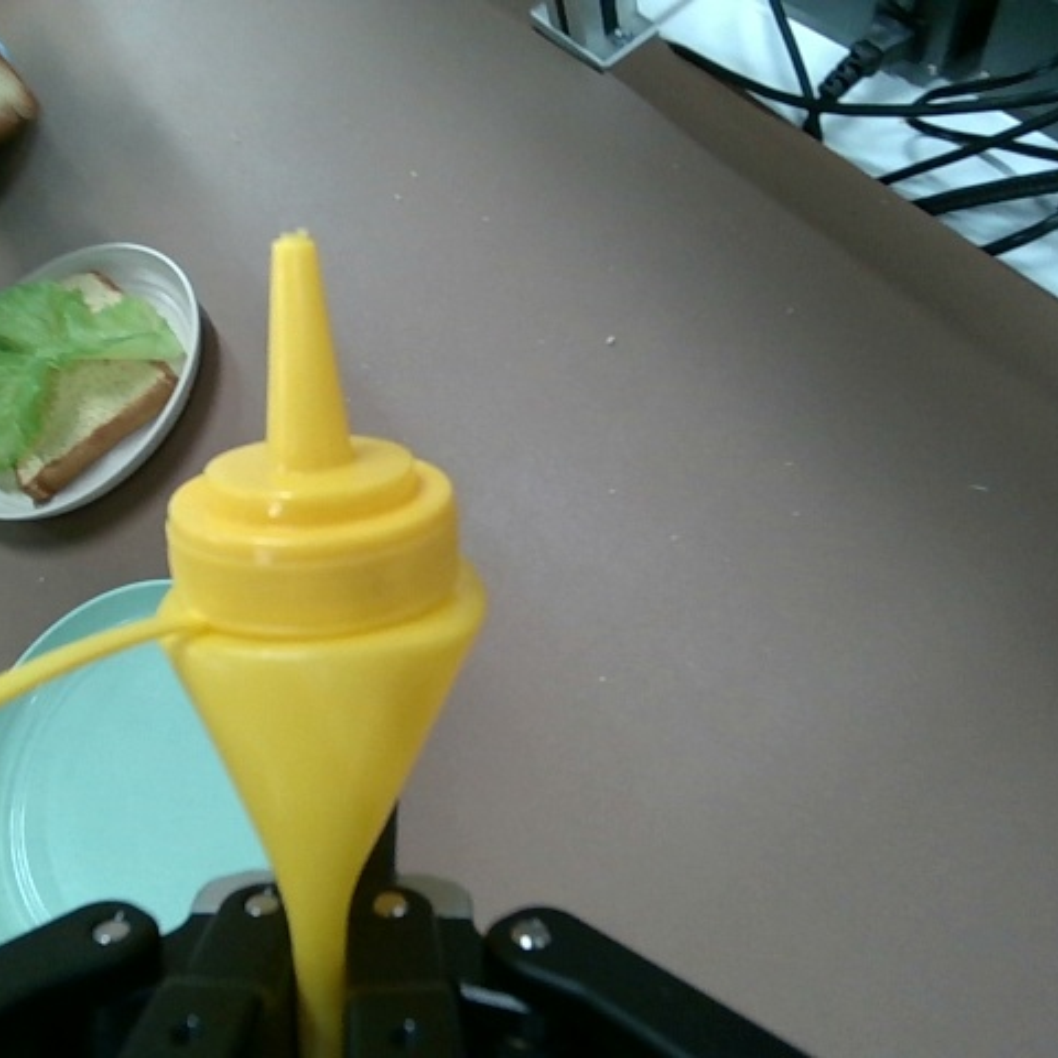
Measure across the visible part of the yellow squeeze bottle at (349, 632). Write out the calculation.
Real size ≈ 4.1 cm
Endpoints: (185, 688), (481, 588)
Size in the image = sqrt((481 - 185)^2 + (688 - 588)^2) = 312 px
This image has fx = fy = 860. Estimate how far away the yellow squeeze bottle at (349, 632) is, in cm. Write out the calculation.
Distance from the camera = focal length * real size / size in the image = 860 * 4.1 / 312 = 11.3 cm
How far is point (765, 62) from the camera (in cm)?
46.8
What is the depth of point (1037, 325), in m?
0.36
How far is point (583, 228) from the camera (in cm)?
46.8
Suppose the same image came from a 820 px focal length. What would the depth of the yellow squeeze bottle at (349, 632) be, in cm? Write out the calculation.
Distance from the camera = focal length * real size / size in the image = 820 * 4.1 / 312 = 10.8 cm
